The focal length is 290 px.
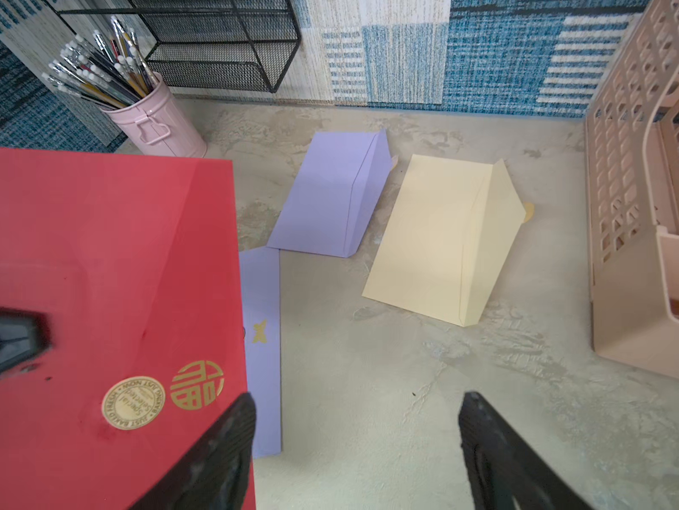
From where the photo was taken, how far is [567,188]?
1.104 ft

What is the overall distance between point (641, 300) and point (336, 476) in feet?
0.89

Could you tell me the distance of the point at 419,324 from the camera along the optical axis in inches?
11.55

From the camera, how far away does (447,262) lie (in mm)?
321

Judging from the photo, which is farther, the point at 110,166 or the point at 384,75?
the point at 384,75

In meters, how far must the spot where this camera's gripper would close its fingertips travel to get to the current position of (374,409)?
0.19

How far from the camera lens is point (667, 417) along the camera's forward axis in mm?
214

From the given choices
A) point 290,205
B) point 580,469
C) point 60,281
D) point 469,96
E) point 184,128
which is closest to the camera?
point 60,281

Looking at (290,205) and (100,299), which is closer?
(100,299)

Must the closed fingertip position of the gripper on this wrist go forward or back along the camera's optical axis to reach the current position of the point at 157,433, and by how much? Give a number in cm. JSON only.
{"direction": "forward", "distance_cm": 4.9}

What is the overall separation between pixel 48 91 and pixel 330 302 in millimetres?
634

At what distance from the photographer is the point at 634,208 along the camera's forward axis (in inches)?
9.16

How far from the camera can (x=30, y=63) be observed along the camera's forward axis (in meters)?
0.51

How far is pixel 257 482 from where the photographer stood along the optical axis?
0.843 feet

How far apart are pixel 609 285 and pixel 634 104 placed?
0.18 meters

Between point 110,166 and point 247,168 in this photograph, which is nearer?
point 110,166

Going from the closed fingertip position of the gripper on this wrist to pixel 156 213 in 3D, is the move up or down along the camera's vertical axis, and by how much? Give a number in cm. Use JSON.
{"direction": "up", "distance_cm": 6.9}

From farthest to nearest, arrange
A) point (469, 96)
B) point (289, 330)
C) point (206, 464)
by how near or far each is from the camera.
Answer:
1. point (469, 96)
2. point (289, 330)
3. point (206, 464)

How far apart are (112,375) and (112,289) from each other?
36mm

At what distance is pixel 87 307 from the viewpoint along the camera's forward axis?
0.13 metres

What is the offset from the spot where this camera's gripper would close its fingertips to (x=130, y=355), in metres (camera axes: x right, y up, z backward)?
(-0.104, 0.006, -0.046)

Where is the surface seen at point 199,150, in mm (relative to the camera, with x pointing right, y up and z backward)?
(-242, 169, -513)

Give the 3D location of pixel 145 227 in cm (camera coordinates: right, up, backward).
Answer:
(-9.3, 1.3, -14.4)

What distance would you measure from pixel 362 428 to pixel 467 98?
0.47 m

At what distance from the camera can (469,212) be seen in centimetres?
34.9

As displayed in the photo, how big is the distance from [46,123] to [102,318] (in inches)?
24.80

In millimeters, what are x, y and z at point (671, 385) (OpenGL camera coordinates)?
(280, -102, -224)
